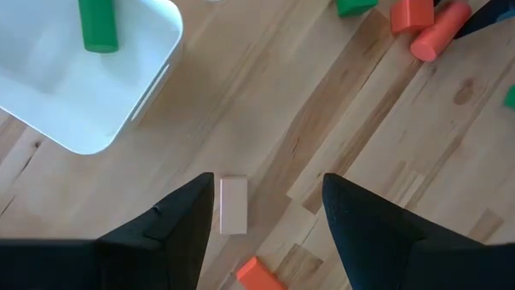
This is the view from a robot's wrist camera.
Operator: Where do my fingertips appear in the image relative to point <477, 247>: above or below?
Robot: above
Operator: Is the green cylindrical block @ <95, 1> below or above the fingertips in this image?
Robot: above
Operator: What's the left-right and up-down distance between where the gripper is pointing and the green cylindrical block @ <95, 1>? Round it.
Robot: left: 15 cm / up: 9 cm
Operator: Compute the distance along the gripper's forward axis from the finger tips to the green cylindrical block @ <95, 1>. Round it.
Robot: 18 cm
